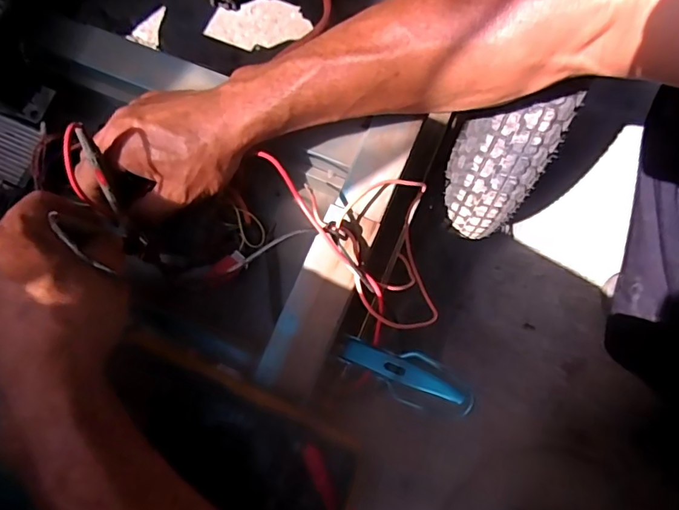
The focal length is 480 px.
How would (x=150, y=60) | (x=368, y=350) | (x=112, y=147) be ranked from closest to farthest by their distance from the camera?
(x=112, y=147) < (x=368, y=350) < (x=150, y=60)

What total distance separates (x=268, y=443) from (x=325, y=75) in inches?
9.54

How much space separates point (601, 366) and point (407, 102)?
17.99 inches

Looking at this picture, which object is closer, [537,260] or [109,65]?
[109,65]

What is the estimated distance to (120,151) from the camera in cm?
33.5

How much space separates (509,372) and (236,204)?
41.8cm

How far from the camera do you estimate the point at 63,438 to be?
0.210 m

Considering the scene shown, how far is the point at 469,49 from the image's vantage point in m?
0.289

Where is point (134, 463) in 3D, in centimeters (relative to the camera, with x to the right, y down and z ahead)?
(-9.3, 9.5, 21.7)

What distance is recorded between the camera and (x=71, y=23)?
438mm

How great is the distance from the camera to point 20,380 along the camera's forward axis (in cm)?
22.4

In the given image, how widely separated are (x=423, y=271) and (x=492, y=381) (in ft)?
0.565

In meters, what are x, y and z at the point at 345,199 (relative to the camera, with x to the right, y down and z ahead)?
(0.005, -0.044, 0.383)

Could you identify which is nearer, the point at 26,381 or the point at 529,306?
the point at 26,381

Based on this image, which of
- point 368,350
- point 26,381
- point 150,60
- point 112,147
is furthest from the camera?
point 150,60

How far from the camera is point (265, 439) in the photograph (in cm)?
30.8

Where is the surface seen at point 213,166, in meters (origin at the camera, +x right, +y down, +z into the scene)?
(-0.090, -0.064, 0.342)

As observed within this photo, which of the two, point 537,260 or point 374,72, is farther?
point 537,260

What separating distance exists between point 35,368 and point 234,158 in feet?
0.617

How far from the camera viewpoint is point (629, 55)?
0.884 ft

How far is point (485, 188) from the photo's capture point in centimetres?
43.6

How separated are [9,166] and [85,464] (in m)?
0.322

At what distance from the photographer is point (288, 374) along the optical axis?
35.5 centimetres
